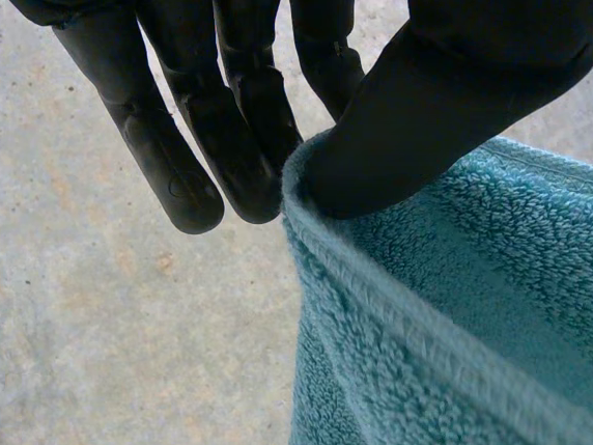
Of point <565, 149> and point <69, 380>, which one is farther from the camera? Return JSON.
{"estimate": "point <565, 149>"}
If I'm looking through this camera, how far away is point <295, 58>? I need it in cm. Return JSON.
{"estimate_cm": 75.8}
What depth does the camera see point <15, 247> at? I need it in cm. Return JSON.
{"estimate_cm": 63.1}
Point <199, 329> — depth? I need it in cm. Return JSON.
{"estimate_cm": 65.0}
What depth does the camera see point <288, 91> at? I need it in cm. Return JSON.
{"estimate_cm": 74.6}
